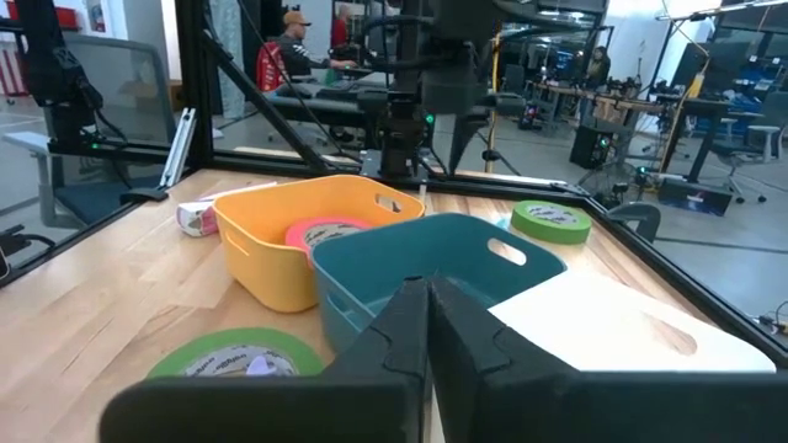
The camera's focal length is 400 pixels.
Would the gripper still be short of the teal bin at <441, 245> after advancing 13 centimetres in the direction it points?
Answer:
Yes
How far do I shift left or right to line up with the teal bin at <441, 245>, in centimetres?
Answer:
Right 4.5 centimetres
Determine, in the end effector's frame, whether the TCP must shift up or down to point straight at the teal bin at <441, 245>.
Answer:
Down
